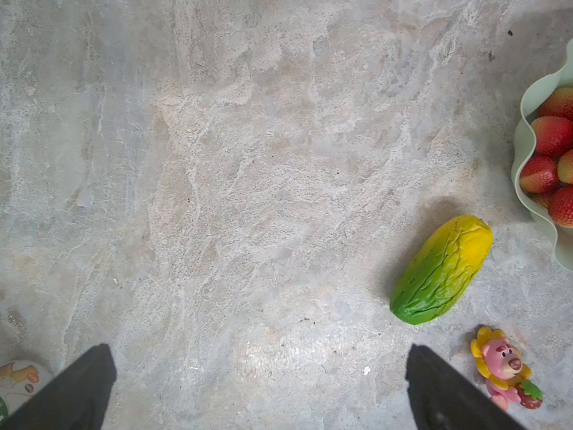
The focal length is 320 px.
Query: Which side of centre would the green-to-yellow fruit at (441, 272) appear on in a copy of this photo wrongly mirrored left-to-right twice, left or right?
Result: right
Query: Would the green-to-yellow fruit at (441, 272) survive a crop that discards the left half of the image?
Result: yes
